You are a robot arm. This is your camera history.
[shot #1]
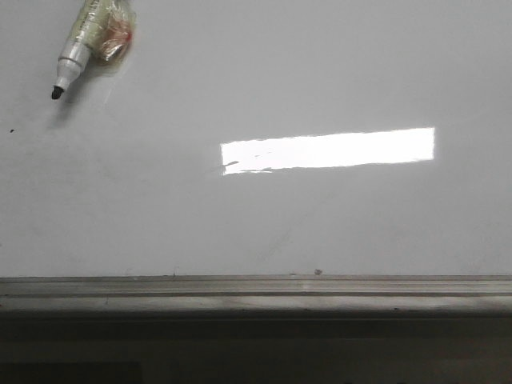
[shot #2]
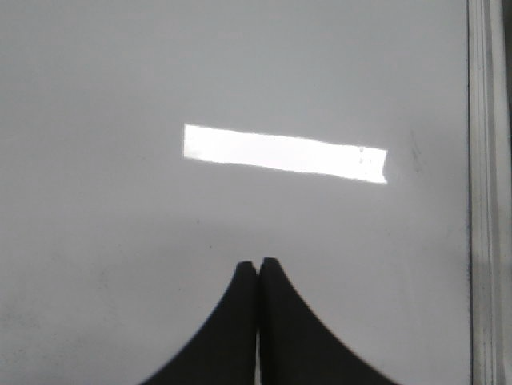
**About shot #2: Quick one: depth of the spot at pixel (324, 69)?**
8.7 inches

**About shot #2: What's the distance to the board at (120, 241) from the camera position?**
7.0 inches

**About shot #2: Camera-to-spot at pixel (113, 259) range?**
6.9 inches

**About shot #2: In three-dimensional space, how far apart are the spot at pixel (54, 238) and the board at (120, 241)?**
1.2 inches

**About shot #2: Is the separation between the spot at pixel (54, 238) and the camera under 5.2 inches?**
Nope

